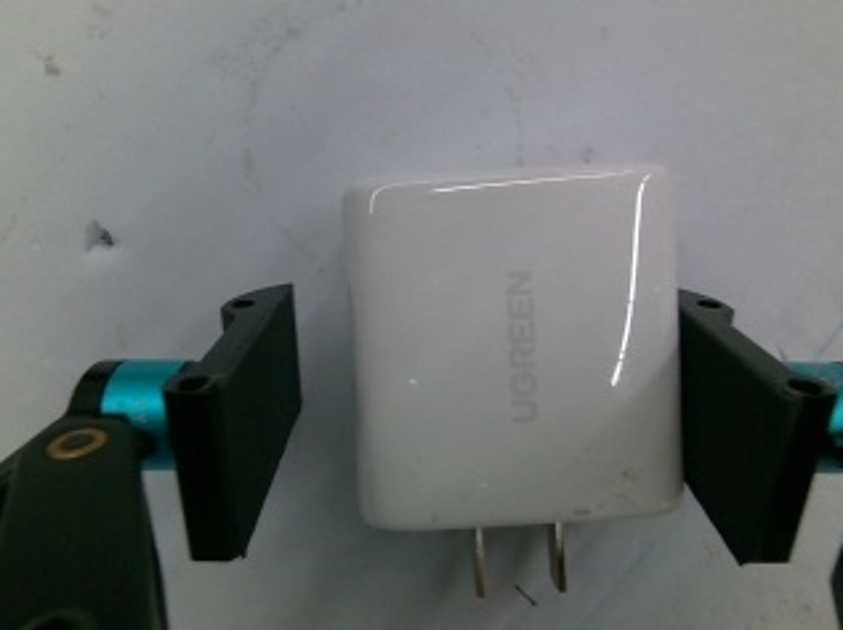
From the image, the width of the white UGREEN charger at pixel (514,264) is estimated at 0.042 meters.
